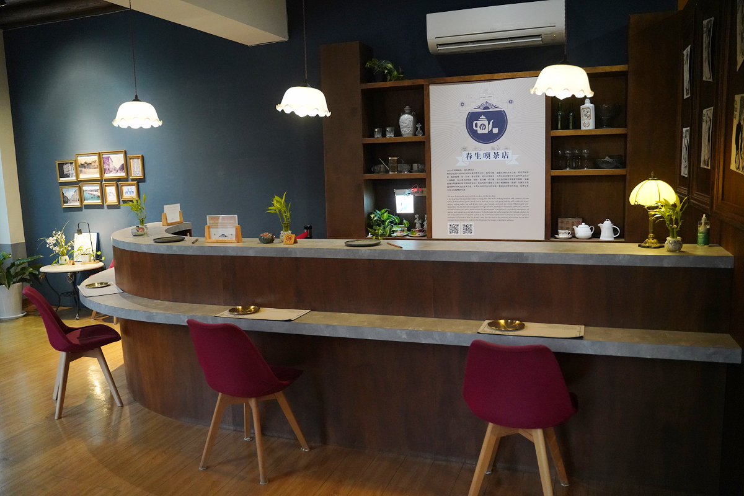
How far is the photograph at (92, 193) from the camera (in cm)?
647.6
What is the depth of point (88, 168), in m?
6.711
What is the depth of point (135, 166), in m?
6.212
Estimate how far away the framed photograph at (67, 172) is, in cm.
655.1
